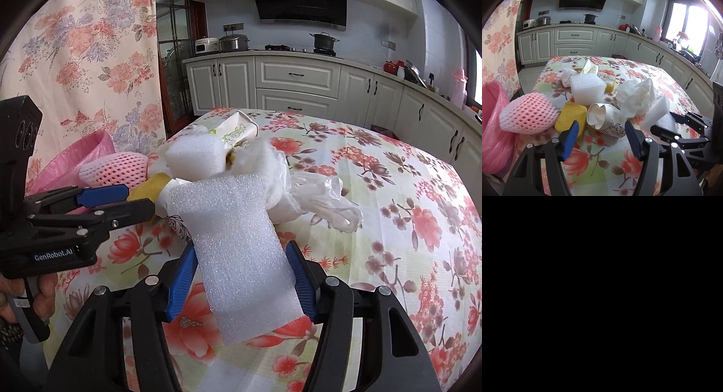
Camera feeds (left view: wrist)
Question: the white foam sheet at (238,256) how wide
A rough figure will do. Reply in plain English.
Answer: 5 cm, roughly.

